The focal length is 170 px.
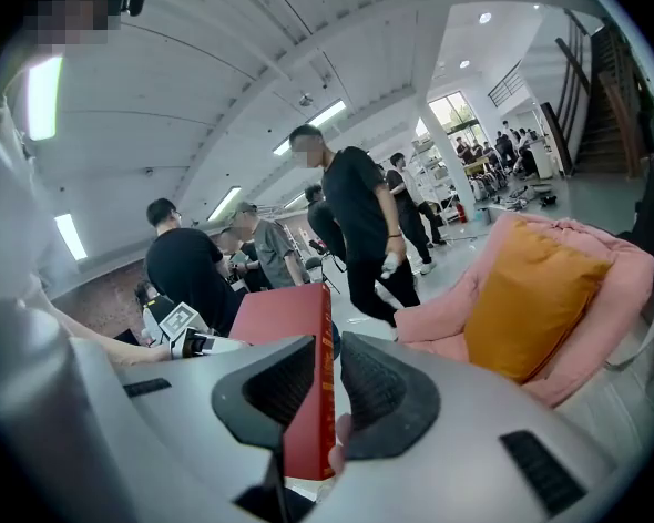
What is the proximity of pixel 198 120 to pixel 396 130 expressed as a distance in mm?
4553

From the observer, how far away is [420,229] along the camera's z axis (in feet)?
6.79

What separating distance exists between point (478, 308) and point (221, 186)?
401.3 centimetres

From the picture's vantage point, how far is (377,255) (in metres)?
0.99

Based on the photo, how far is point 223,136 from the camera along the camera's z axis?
59.07 inches

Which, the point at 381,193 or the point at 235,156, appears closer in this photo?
the point at 381,193

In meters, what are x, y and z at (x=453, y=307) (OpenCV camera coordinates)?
(0.549, 0.206, 0.611)

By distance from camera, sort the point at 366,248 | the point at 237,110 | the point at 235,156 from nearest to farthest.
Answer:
the point at 366,248, the point at 237,110, the point at 235,156

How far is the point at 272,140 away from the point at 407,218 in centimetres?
249.0

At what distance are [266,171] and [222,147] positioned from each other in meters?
1.49

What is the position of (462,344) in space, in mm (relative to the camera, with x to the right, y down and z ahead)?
(579, 362, 560)

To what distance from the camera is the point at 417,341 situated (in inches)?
27.49

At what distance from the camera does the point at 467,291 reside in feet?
1.93

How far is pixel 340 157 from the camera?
84.7 centimetres

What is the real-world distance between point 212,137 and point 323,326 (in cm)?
248.4

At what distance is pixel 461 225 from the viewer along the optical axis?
274.5cm

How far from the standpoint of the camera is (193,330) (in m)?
0.23

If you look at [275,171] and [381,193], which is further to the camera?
[275,171]

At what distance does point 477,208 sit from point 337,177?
10.310 ft

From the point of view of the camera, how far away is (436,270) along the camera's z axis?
6.537ft

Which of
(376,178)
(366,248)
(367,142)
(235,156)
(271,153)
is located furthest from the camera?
(367,142)

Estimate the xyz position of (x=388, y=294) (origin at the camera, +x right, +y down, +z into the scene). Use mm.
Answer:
(813, 439, 2122)

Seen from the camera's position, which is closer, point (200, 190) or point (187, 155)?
point (187, 155)
